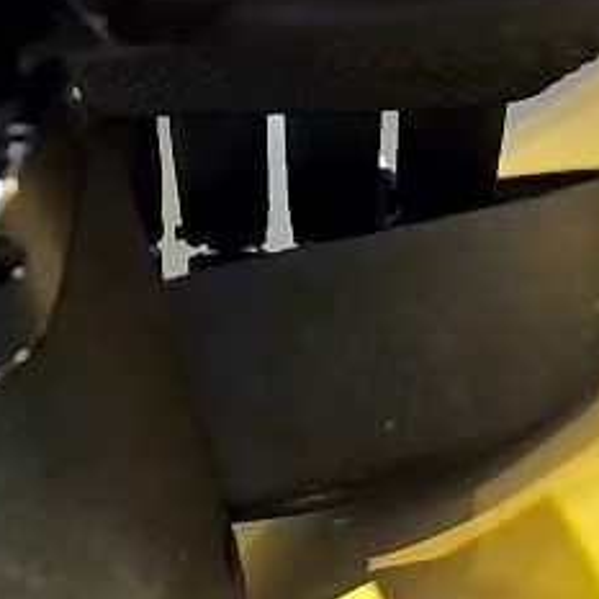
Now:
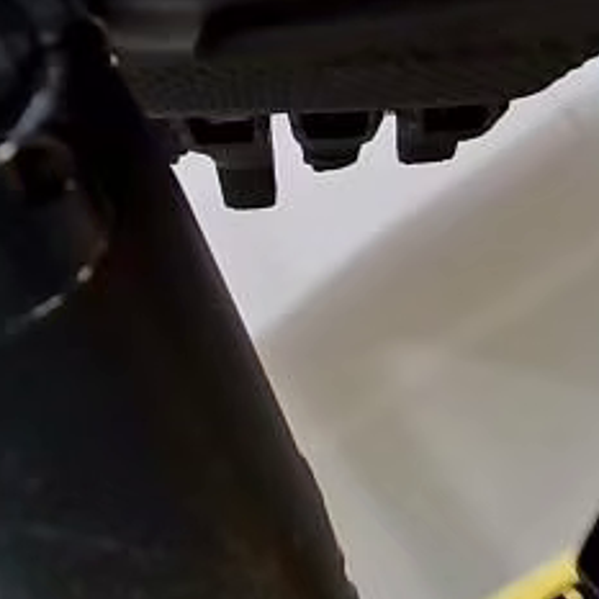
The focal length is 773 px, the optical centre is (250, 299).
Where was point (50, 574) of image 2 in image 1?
on the gripper
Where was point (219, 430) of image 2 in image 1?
on the gripper
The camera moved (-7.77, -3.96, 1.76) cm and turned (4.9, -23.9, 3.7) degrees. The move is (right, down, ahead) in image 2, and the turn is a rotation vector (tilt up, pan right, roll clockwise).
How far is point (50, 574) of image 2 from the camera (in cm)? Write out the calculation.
Match in image 1: it moves with the camera, so can't triangulate
Depth: about 6.4 cm
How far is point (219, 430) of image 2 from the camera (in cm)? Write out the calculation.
Match in image 1: it moves with the camera, so can't triangulate
Depth: about 6.6 cm
